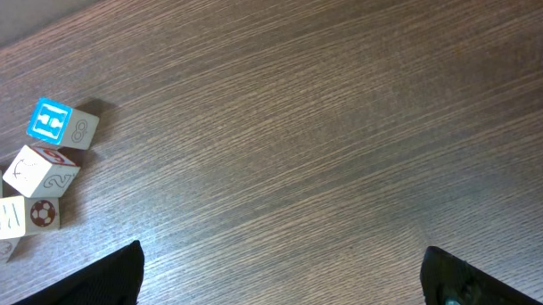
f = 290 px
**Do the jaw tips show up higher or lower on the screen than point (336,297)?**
In the image, the jaw tips appear higher than point (336,297).

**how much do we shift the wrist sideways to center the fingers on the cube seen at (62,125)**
Estimate: 16.6 centimetres left.

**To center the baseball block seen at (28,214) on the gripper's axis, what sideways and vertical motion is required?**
Shift 18.9 centimetres left and 5.8 centimetres down.

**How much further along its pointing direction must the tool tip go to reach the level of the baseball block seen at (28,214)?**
That'd be 10.1 centimetres.

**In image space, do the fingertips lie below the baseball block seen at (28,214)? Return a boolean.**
True.

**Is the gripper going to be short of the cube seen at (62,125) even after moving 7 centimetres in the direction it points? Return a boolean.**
true

